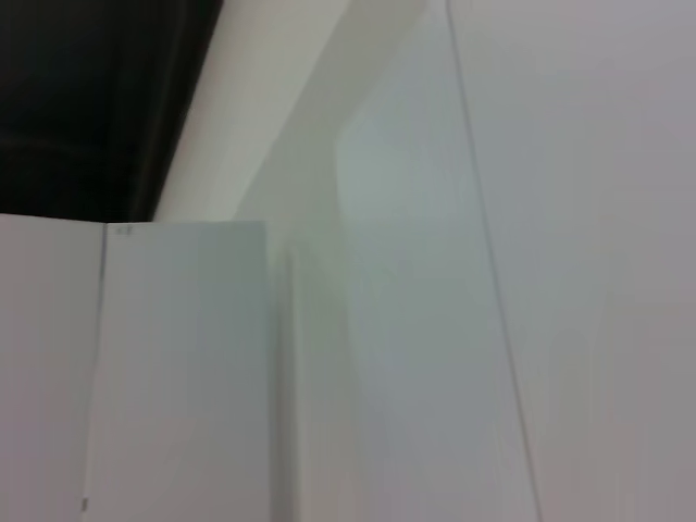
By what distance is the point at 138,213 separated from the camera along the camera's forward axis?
338.0cm

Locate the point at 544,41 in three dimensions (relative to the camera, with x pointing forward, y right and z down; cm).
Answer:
(69.4, 19.7, -23.2)

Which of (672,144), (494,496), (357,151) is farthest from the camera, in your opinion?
(357,151)

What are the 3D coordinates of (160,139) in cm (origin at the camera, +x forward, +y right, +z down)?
(301.2, -88.8, -56.2)

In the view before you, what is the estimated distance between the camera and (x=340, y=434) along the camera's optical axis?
1.071 metres

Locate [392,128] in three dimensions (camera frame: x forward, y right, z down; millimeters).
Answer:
(987, 55, -202)

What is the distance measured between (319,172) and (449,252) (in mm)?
511

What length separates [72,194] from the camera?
3.965m

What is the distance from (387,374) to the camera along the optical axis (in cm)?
93.8

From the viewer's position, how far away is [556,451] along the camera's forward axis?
631 millimetres

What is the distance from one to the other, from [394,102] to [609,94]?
0.428 metres

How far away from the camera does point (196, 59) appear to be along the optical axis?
2.658 meters

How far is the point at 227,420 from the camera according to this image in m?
1.336

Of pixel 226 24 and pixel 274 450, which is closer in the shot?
pixel 274 450

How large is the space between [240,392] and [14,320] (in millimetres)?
482

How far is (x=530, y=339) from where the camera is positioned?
0.675 m

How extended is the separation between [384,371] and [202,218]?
1.481 metres

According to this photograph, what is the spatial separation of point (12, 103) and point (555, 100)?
3.529m

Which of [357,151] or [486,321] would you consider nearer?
[486,321]

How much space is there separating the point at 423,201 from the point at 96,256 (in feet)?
2.832

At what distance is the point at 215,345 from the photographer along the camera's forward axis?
1389 millimetres

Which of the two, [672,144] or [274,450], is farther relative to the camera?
[274,450]

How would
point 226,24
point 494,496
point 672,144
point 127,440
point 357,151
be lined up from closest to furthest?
point 672,144, point 494,496, point 357,151, point 127,440, point 226,24
